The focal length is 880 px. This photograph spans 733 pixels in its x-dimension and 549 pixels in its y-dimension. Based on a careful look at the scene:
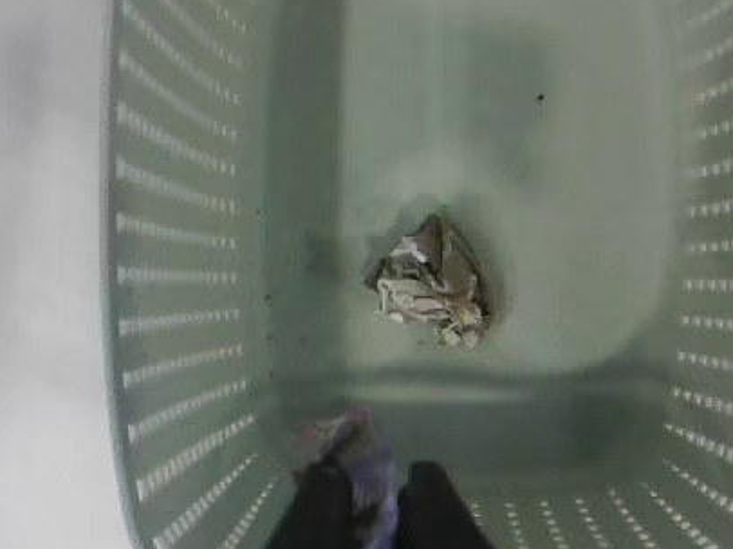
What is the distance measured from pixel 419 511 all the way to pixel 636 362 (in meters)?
0.179

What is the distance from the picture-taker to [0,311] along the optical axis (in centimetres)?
27.5

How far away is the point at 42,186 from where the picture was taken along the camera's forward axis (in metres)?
0.277

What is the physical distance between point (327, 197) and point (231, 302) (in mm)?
44

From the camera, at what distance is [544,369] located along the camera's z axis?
26.6 centimetres

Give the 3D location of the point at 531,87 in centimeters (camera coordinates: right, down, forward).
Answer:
(5.0, -5.7, 27.2)

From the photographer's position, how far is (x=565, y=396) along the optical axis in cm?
26.5

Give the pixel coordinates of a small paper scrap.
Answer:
(340, 439)

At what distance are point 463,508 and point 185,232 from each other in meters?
0.143

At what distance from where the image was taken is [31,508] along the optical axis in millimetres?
272

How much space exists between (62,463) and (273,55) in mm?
141

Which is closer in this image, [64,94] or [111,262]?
[111,262]

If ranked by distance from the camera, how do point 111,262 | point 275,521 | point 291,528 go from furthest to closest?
point 275,521 → point 111,262 → point 291,528

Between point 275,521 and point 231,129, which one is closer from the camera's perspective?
point 275,521

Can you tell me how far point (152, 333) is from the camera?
0.660 feet

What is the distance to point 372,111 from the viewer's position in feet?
0.901

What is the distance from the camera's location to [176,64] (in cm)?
22.0

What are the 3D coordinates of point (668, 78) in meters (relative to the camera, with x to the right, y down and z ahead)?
(0.090, -0.058, 0.267)
